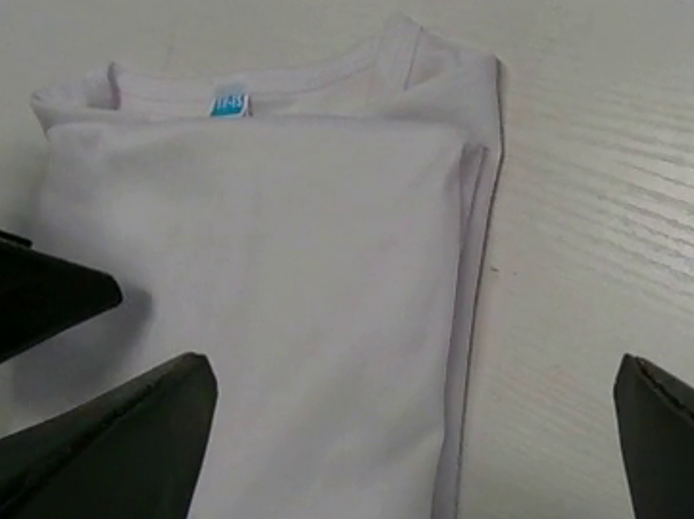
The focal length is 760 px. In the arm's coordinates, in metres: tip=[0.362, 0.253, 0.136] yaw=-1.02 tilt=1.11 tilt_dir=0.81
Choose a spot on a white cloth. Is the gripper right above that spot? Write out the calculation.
White cloth: at (300, 241)
Where the gripper would land: (590, 393)
Offset right in the image ≈ -0.124 m
Offset up in the image ≈ 0.064 m
Image right, in the arm's axes = (cos(yaw), sin(yaw)) = (cos(-1.02), sin(-1.02)) = (0.523, -0.852)
Image up, in the arm's axes = (-sin(yaw), cos(yaw)) = (0.852, 0.523)
Move = offset right * image right + offset up * image up = -0.124 * (0.523, -0.852) + 0.064 * (0.852, 0.523) = (-0.010, 0.139) m
Target = tip + move = (0.362, 0.253) + (-0.010, 0.139) = (0.352, 0.392) m
Distance to move = sqrt((-0.010)^2 + 0.139^2) = 0.139 m
Lined up (within 0.02 m)? 0.139 >= 0.02, so no
